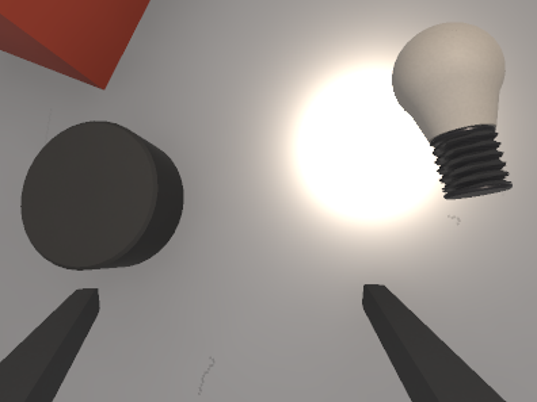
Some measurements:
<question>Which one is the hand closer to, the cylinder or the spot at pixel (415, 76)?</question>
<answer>cylinder</answer>
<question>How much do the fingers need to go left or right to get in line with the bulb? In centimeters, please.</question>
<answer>right 5.9</answer>
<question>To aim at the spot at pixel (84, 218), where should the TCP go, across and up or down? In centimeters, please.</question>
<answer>left 4.4 / up 2.1</answer>
